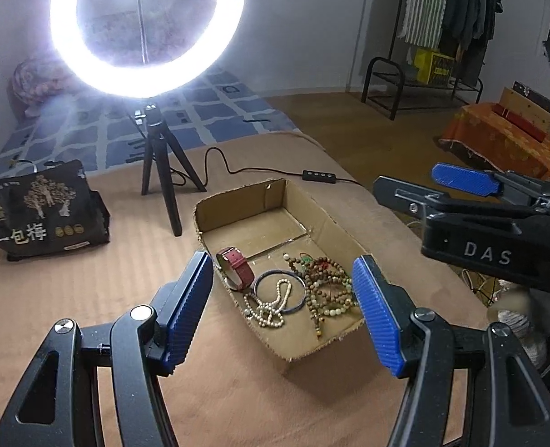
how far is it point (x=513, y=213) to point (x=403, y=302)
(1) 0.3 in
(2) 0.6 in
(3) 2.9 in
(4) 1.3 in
(3) 2.9 in

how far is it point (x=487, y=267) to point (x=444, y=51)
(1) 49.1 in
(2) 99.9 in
(2) 99.9 in

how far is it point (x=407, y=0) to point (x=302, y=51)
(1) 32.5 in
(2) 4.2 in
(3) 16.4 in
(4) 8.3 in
(1) 32.5 in

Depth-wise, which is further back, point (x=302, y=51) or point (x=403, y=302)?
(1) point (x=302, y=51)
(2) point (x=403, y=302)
(1) point (x=302, y=51)

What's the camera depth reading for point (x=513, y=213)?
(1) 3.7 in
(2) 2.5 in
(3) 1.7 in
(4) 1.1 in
(1) 3.7 in

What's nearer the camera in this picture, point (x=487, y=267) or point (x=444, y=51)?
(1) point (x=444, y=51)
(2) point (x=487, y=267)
(2) point (x=487, y=267)

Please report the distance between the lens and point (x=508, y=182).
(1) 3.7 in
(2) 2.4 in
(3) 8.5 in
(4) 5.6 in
(4) 5.6 in

